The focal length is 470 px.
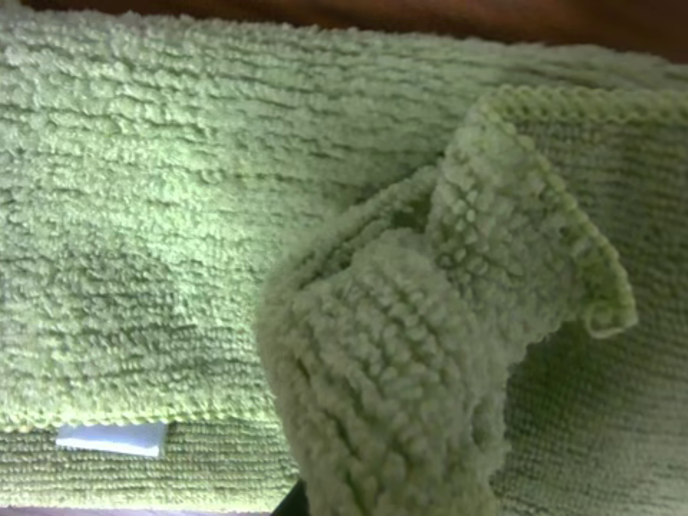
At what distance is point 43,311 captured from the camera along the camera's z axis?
0.105 meters

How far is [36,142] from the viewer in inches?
3.72

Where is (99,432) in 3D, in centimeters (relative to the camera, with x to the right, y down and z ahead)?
(-5.7, 4.1, 11.2)

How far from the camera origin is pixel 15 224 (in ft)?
0.329

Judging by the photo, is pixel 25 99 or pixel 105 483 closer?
pixel 25 99

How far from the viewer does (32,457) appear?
0.118 m

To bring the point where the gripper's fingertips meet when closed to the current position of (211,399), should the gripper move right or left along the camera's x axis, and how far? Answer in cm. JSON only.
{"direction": "left", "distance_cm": 3.7}

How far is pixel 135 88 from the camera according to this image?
0.304ft

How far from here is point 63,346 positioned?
10.6 cm

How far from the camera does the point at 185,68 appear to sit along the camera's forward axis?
0.093 meters

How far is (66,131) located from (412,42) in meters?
0.072

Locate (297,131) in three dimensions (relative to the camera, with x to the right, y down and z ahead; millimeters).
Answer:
(-9, -26, 97)

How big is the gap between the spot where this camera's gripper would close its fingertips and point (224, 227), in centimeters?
5.2

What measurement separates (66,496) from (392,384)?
0.100 meters

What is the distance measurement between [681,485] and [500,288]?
7.8 cm

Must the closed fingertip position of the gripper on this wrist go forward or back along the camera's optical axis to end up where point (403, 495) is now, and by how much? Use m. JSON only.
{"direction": "back", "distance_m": 0.038}

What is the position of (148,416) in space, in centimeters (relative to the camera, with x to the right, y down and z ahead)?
(-4.6, 3.7, 11.2)

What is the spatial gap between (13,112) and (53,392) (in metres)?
0.060

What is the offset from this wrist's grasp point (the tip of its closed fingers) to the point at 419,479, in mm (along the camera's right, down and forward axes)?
(5, -6, -36)

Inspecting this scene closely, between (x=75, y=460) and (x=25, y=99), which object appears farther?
(x=75, y=460)

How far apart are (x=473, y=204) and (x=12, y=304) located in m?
0.099

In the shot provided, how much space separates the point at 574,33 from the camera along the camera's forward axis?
9.8 cm

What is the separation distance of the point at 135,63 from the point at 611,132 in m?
0.094

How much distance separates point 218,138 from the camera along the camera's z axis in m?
0.096
